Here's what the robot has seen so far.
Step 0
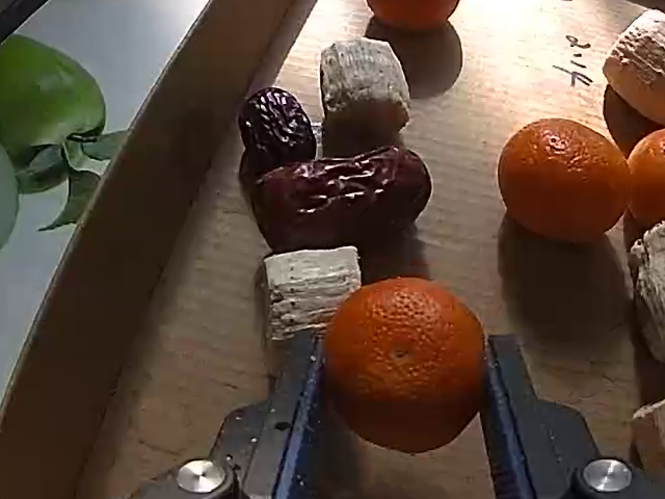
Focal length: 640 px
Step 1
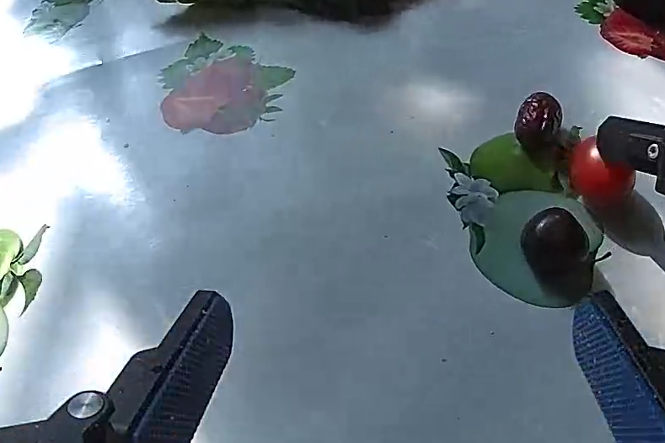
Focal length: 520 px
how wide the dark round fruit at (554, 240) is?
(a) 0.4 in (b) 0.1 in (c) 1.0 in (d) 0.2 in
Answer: c
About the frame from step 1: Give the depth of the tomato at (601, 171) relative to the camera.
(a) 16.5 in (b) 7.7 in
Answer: b
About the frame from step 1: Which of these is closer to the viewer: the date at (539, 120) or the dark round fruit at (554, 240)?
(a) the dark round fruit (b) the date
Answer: a
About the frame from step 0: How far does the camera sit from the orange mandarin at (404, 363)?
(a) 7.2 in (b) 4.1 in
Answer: b
